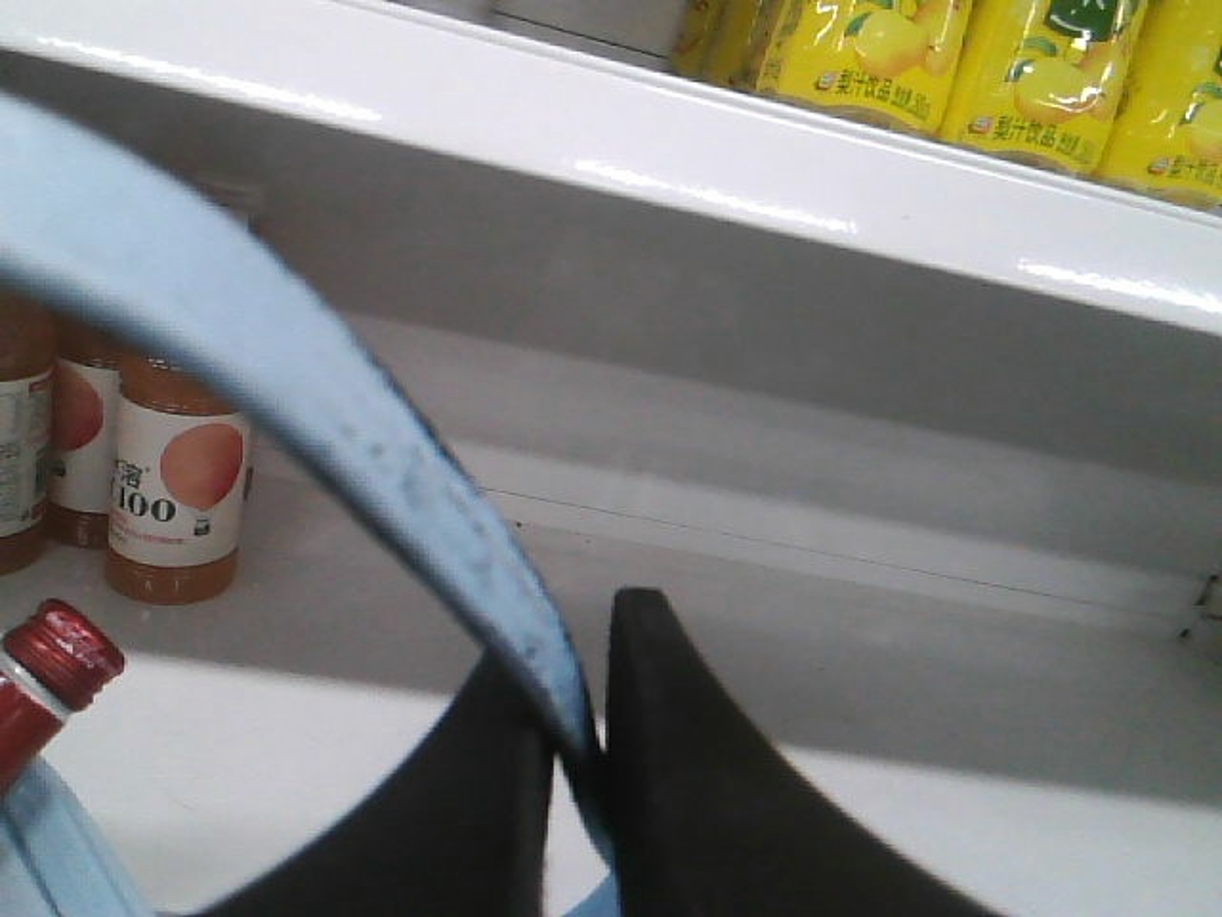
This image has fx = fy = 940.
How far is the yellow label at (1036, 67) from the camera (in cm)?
32.7
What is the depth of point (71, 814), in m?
0.248
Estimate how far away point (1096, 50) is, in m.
0.322
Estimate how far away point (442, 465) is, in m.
0.089
